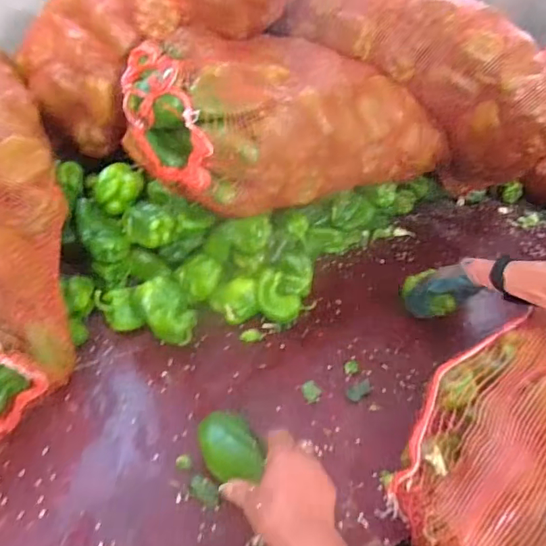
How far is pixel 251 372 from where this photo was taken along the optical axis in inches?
32.64

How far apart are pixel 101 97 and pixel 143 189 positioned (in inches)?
7.87

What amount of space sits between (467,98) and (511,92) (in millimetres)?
86

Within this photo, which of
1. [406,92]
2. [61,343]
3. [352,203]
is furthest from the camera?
[352,203]

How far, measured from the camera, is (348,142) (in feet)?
2.996

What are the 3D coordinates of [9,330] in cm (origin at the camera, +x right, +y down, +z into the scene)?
(-37.2, 8.1, 67.0)

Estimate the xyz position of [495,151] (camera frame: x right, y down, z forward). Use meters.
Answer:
(0.509, -0.277, 1.085)

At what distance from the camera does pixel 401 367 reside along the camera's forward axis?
33.85 inches

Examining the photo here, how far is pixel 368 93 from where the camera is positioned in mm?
998

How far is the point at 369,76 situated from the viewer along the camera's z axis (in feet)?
3.380

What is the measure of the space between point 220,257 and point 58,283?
1.002 ft

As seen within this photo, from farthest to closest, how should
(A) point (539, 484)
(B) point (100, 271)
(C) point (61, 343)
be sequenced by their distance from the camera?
(B) point (100, 271) > (C) point (61, 343) > (A) point (539, 484)

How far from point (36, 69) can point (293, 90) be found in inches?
21.79

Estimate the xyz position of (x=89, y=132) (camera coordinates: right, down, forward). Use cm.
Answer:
(-38.6, -29.5, 99.8)

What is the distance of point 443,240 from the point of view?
124.7 cm

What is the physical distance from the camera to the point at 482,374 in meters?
0.692

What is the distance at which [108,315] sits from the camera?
877mm

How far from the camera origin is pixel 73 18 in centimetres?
91.1

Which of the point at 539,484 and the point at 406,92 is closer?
the point at 539,484

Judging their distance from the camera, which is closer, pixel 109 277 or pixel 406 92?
pixel 109 277

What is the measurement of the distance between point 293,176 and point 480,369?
445mm

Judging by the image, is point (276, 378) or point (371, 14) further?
point (371, 14)

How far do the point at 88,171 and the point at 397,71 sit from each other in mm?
710
